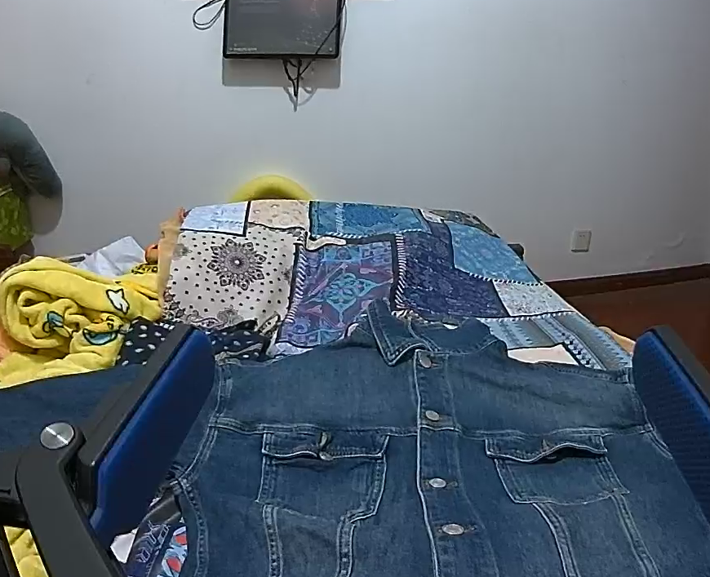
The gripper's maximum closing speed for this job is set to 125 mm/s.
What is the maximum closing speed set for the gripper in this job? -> The maximum closing speed is set to 125 mm/s.
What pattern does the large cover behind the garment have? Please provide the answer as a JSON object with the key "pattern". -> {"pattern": "patchwork"}
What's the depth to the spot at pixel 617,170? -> 73.3 inches.
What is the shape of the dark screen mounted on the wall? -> The screen is rectangular.
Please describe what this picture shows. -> The picture shows a blue denim jacket laid out between two gripper jaws in front of a patchwork cover, with a folded yellow blanket to the left and a dark screen mounted on a pale wall.
